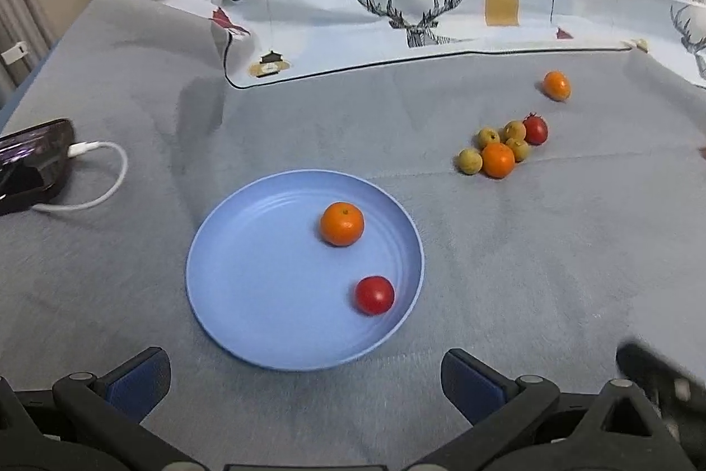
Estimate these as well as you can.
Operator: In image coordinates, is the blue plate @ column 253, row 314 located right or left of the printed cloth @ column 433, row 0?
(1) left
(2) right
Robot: 1
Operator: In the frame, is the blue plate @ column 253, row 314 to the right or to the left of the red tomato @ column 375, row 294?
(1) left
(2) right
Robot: 1
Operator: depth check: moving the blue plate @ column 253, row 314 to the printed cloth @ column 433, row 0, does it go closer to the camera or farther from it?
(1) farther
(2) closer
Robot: 1
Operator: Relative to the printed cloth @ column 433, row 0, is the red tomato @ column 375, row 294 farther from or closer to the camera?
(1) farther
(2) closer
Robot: 2
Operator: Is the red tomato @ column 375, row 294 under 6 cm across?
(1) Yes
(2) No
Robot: 1
